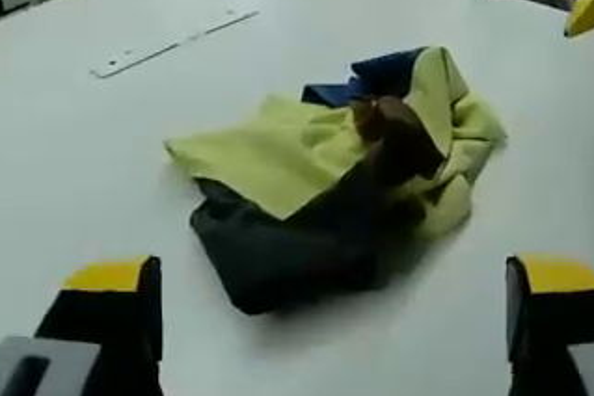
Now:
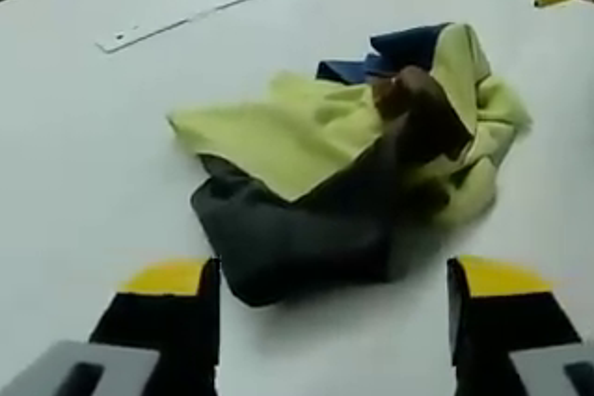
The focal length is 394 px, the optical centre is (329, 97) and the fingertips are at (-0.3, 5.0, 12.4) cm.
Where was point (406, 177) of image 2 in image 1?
[386, 196]
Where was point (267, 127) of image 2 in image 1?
[257, 151]
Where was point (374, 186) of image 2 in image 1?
[357, 204]
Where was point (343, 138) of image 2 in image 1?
[328, 159]
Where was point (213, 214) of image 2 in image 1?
[211, 234]
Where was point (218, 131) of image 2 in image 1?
[213, 155]
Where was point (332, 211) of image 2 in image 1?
[319, 228]
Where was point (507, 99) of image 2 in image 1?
[483, 116]
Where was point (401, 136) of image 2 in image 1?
[378, 159]
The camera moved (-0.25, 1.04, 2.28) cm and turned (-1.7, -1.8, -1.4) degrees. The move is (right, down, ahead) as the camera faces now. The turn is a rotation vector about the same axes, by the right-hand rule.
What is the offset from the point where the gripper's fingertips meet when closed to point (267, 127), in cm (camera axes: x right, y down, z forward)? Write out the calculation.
Match in image 1: (257, 151)
Lens distortion: too large to triangulate
Depth ≈ 28.6 cm
Right of the camera = (x − centre x) × depth / focal length = (267 − 329) × 28.6 / 394 = -4.5 cm
Down from the camera = (y − centre y) × depth / focal length = (127 − 97) × 28.6 / 394 = 2.2 cm
From the fingertips = (right, down, depth) − fingertips = (-4.5, 2.2, 28.6) − (-0.3, 5.0, 12.4) = (-4.2, -2.8, 16.2) cm
If I closed now, would that point be between the fingertips? no
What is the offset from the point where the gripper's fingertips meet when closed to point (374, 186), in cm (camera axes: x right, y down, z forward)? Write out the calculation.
Match in image 1: (357, 204)
Lens distortion: small
Without the rotation = (357, 204) rotated by (1.7, 1.8, 1.4) degrees = (367, 193)
Shift in x = 367 − 374 = -7 px, too small to triangulate
Depth ≈ 19.9 cm
Right of the camera = (x − centre x) × depth / focal length = (374 − 329) × 19.9 / 394 = 2.3 cm
Down from the camera = (y − centre y) × depth / focal length = (186 − 97) × 19.9 / 394 = 4.5 cm
From the fingertips = (right, down, depth) − fingertips = (2.3, 4.5, 19.9) − (-0.3, 5.0, 12.4) = (2.6, -0.5, 7.5) cm
If I closed now, would that point be between the fingertips? no
